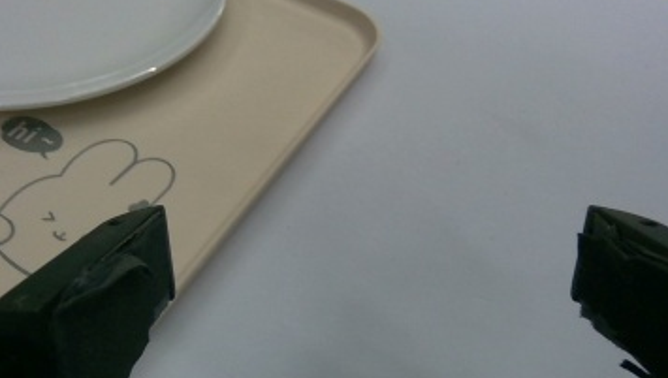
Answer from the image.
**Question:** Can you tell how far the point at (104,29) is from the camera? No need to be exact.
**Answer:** 25 cm.

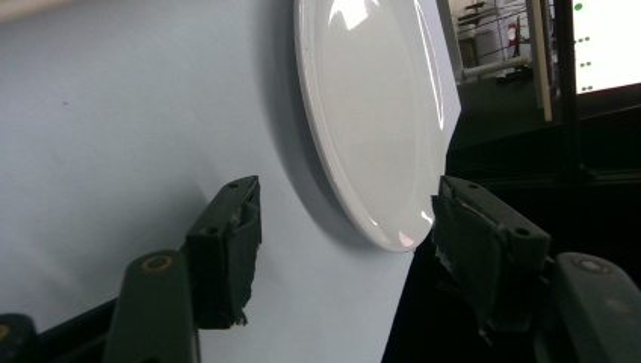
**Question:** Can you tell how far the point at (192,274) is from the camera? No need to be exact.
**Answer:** 7 cm.

